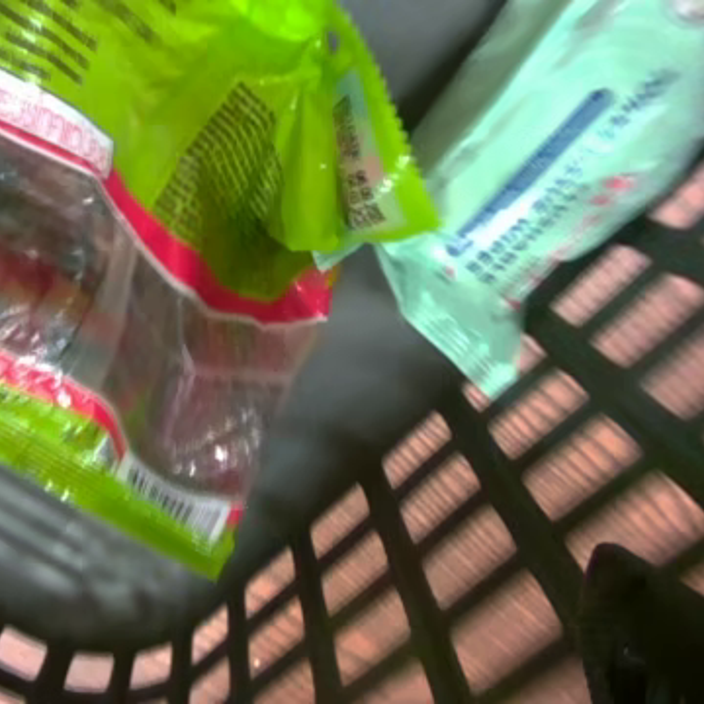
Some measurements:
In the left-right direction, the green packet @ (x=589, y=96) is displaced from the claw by 7.4 cm to the right.
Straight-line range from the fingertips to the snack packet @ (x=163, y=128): 10.5 cm.
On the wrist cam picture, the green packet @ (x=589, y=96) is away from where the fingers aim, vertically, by 6.2 cm up.
